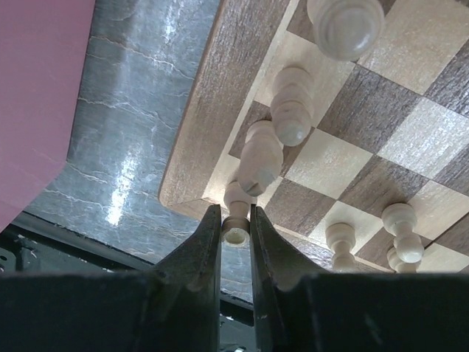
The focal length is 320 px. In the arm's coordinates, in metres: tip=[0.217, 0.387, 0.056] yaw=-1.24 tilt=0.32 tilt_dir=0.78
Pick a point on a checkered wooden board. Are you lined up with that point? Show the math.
Checkered wooden board: pixel (430, 138)
Where the gripper would land: (236, 213)
Offset right in the image ≈ 0.081 m
Offset up in the image ≈ 0.036 m
Image right, in the arm's axes = (cos(yaw), sin(yaw)) = (cos(-1.24), sin(-1.24)) = (0.325, -0.946)
Image up, in the arm's axes = (-sin(yaw), cos(yaw)) = (0.946, 0.325)
Move = offset right × image right + offset up × image up = 0.081 × (0.325, -0.946) + 0.036 × (0.946, 0.325) = (0.060, -0.065) m
New position = tip + move = (0.217, 0.387) + (0.060, -0.065) = (0.277, 0.322) m
Length of the move = √(0.060² + (-0.065)²) = 0.088 m
Lined up (within 0.02 m)? 0.088 ≥ 0.02, so no
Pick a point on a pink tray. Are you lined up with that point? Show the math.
Pink tray: pixel (9, 42)
Where the gripper would land: (236, 213)
Offset right in the image ≈ -0.069 m
Offset up in the image ≈ 0.077 m
Image right, in the arm's axes = (cos(yaw), sin(yaw)) = (cos(-1.24), sin(-1.24)) = (0.325, -0.946)
Image up, in the arm's axes = (-sin(yaw), cos(yaw)) = (0.946, 0.325)
Move = offset right × image right + offset up × image up = -0.069 × (0.325, -0.946) + 0.077 × (0.946, 0.325) = (0.050, 0.090) m
New position = tip + move = (0.217, 0.387) + (0.050, 0.090) = (0.267, 0.477) m
Length of the move = √(0.050² + 0.090²) = 0.103 m
Lined up (within 0.02 m)? 0.103 ≥ 0.02, so no
